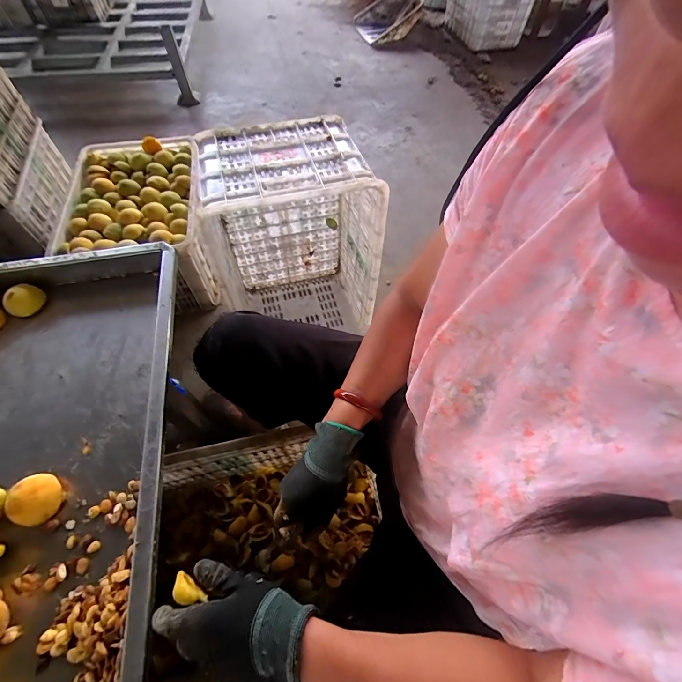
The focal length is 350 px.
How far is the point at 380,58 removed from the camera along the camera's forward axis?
75.31 inches

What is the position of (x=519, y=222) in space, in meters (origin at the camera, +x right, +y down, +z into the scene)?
(0.122, -0.081, 0.237)

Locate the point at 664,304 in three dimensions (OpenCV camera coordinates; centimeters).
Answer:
(14.9, -1.7, 15.9)

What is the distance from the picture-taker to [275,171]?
0.65 meters

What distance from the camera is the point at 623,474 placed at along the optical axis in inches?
6.93

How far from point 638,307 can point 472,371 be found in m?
0.13

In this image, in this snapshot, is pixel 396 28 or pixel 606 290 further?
pixel 396 28

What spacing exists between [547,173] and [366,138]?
160.7 cm

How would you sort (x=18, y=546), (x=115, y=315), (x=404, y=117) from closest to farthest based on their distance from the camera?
(x=18, y=546) < (x=115, y=315) < (x=404, y=117)

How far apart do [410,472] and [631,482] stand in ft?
0.88

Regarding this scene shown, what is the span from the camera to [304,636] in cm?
28.9

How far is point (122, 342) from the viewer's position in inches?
23.02

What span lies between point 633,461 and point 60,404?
2.239 feet

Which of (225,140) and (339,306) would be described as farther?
(339,306)

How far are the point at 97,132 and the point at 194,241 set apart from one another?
4.267 ft

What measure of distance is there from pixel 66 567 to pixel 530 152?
24.58 inches

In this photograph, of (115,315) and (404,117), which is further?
(404,117)

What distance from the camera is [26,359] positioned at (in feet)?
1.86

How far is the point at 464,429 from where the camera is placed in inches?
12.23

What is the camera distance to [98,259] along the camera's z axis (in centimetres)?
63.1

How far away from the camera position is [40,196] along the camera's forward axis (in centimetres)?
107.5

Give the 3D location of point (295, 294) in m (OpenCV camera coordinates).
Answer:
(-0.145, -0.150, 1.113)

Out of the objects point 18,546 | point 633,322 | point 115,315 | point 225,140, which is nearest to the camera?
point 633,322
